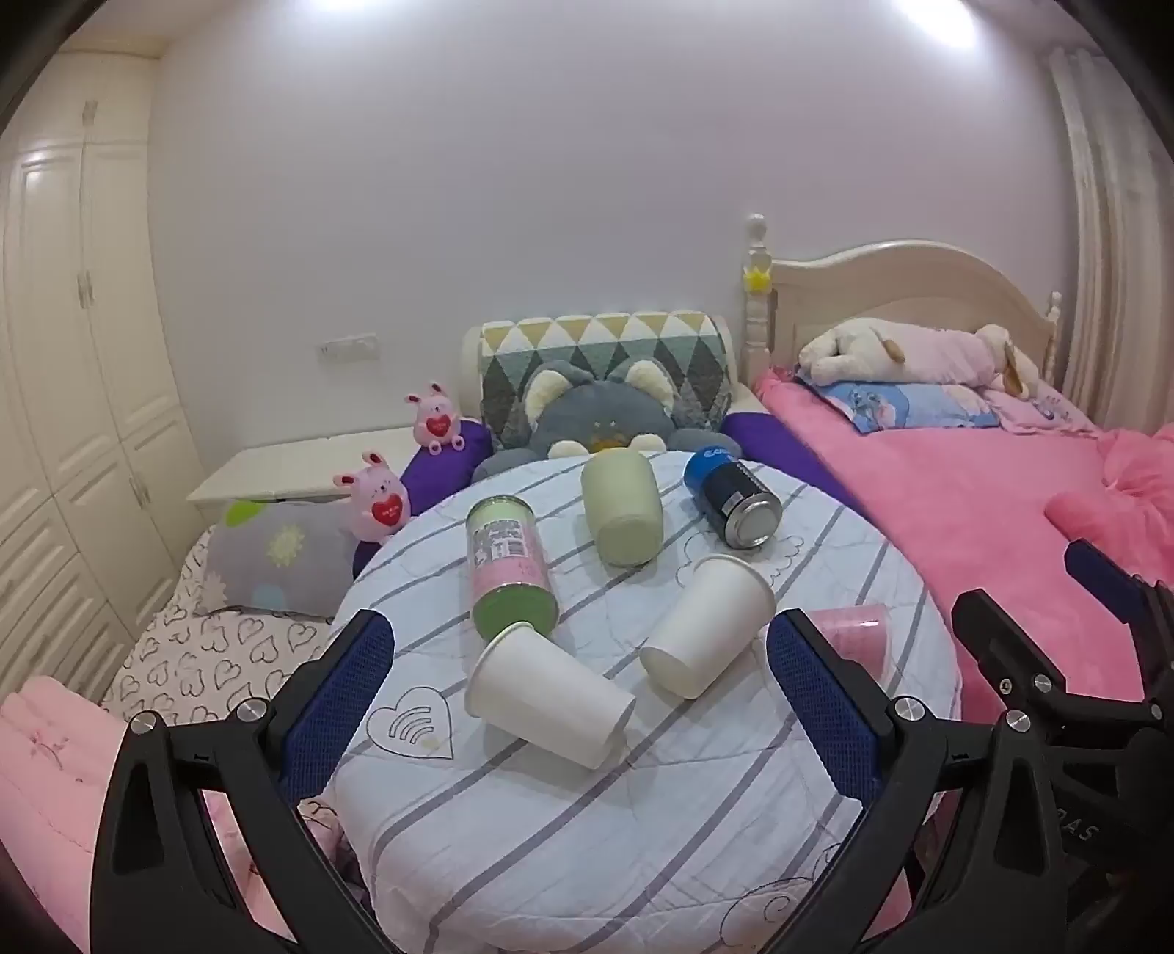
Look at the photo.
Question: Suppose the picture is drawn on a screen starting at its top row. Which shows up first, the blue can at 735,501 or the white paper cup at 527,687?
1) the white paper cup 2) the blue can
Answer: 2

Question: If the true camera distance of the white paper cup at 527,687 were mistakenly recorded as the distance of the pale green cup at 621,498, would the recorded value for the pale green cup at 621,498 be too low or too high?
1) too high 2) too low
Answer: 2

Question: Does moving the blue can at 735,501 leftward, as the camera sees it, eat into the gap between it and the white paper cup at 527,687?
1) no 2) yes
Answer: 2

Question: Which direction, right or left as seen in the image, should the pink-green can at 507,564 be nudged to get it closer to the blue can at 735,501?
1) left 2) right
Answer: 2

